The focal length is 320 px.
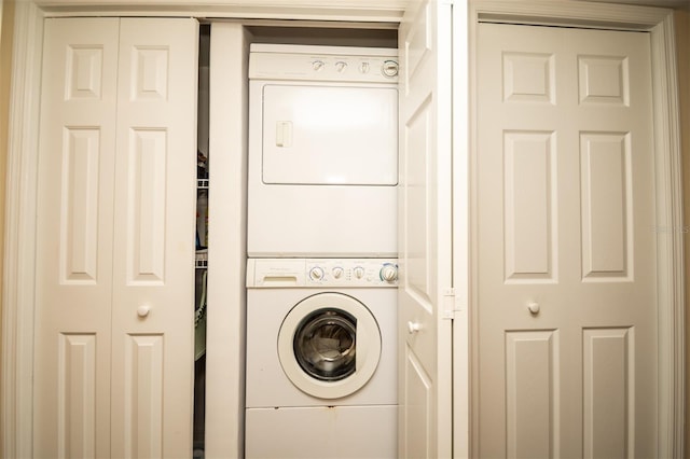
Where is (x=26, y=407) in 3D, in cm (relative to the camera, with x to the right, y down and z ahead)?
(-119, 66, 120)

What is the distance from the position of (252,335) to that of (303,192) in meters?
0.63

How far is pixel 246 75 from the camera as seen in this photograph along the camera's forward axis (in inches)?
53.9

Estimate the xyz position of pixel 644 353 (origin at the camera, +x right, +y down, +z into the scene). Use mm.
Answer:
(745, 310, 802)

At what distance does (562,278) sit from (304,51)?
1257 millimetres

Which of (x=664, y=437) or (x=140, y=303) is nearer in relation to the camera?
(x=664, y=437)

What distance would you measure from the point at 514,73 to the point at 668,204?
490 millimetres

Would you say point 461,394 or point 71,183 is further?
point 71,183

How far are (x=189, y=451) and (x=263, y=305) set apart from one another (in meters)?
0.61

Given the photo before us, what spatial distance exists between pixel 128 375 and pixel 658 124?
184 centimetres

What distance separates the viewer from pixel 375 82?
1361 millimetres

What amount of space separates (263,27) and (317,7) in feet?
1.22

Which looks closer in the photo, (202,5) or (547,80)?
(547,80)

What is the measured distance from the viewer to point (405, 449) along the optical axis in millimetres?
1162

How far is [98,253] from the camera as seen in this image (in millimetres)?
1220

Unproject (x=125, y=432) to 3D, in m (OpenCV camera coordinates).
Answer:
(-0.83, 0.77, 1.22)

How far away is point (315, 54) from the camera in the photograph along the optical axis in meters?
1.36

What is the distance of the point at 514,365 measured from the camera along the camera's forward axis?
848 millimetres

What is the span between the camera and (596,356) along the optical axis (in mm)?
823

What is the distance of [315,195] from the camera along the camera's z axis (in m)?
1.35

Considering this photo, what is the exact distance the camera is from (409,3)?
1.13m
